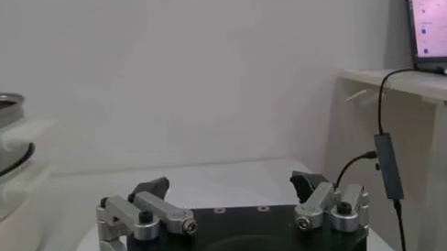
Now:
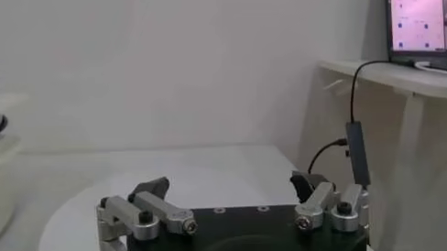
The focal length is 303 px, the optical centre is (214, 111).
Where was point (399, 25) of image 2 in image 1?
[423, 31]
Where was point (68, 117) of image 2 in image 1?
[90, 139]
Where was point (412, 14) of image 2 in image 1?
[436, 19]
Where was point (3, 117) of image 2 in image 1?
[30, 144]
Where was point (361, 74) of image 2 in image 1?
[387, 84]
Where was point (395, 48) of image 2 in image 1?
[419, 54]
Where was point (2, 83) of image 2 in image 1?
[26, 108]
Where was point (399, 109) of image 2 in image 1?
[429, 118]
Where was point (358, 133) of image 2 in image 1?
[388, 145]
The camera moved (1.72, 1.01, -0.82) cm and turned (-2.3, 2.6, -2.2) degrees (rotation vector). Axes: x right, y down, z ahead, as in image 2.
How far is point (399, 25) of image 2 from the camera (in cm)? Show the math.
In image 1: (423, 31)
Lens distortion: small
With the camera's turn undone = (423, 31) rotated by (2.3, -2.6, 2.2) degrees = (408, 28)
Disparity in x = 408 − 399 = 9 px, too small to triangulate
Depth by eye ≈ 72.5 cm
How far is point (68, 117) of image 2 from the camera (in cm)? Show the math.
In image 1: (90, 139)
Lens distortion: small
With the camera's turn undone = (90, 139) rotated by (2.3, -2.6, 2.2) degrees = (73, 122)
Disparity in x = 73 − 68 = 5 px, too small to triangulate
Depth by eye ≈ 71.4 cm
